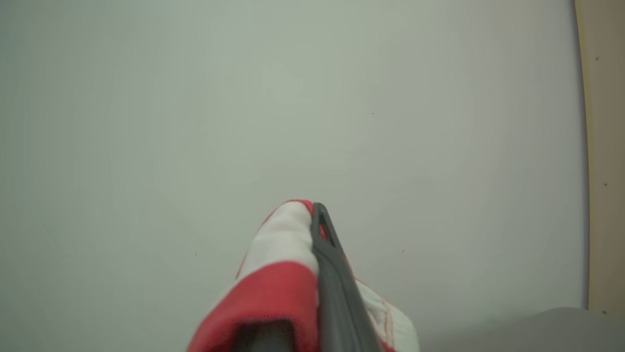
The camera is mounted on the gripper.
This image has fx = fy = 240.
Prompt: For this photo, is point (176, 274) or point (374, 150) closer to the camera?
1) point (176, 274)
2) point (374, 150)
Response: 1

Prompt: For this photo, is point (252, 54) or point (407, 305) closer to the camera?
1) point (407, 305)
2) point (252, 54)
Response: 2

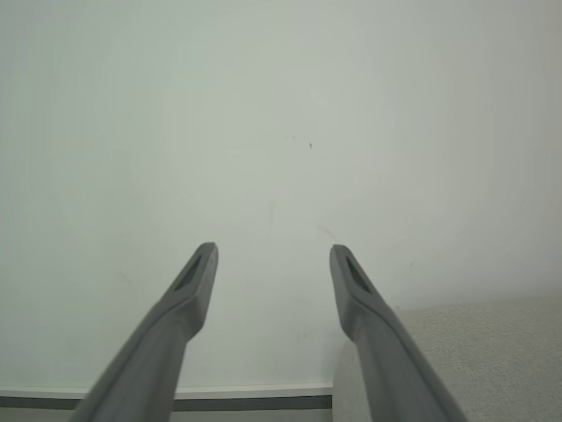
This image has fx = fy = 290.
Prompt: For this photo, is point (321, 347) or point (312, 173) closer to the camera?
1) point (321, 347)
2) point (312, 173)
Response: 2

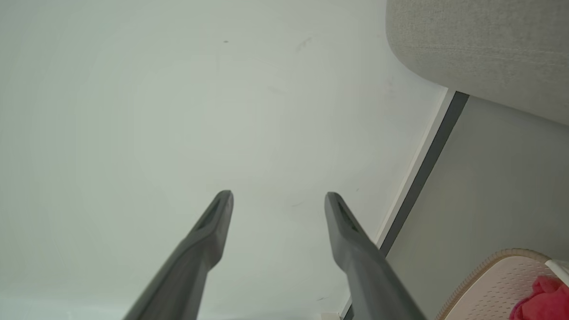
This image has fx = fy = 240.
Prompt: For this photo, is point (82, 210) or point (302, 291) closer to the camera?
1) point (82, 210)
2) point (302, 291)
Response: 1

